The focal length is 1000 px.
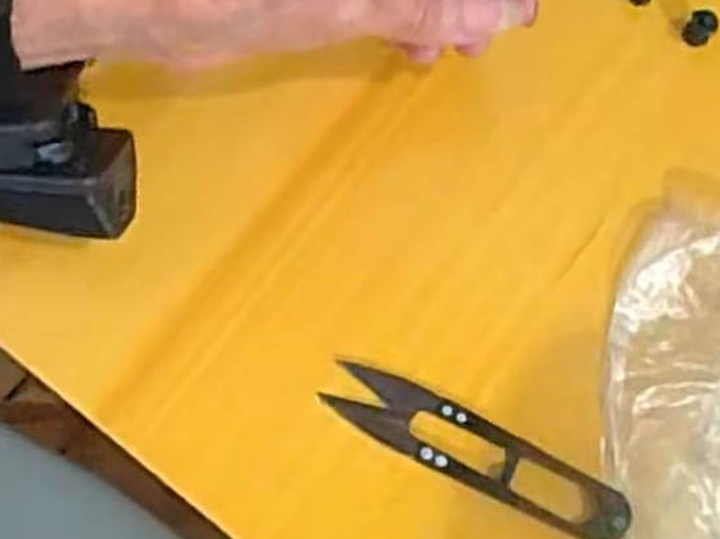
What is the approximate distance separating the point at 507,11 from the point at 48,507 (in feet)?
0.98

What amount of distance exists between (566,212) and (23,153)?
18.2 cm

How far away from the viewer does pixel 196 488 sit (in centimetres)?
33.1

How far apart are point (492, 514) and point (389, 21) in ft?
0.52

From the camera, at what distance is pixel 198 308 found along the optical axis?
0.35 metres

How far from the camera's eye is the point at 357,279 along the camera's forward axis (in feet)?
1.14

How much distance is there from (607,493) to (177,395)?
0.14 metres

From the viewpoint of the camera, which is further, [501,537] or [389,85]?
[389,85]

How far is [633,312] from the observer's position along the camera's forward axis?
335 millimetres

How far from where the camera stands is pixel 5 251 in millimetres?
350

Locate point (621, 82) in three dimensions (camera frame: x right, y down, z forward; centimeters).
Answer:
(9.6, -6.9, 36.0)

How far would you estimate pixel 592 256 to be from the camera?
34.5cm

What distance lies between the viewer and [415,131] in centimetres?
35.8

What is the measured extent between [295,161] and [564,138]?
98mm

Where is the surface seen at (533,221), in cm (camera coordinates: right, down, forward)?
(6.1, -1.7, 35.0)

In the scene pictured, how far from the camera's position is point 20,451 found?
1.514 ft

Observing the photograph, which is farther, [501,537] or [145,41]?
[501,537]

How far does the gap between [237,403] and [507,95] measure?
146 millimetres

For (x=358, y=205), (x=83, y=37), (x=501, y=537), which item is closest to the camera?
(x=83, y=37)

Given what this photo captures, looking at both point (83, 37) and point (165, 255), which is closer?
point (83, 37)

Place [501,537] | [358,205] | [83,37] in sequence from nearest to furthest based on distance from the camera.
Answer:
1. [83,37]
2. [501,537]
3. [358,205]

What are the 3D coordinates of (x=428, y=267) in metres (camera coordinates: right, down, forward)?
(0.024, -0.001, 0.347)

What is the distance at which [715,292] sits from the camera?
1.089 feet
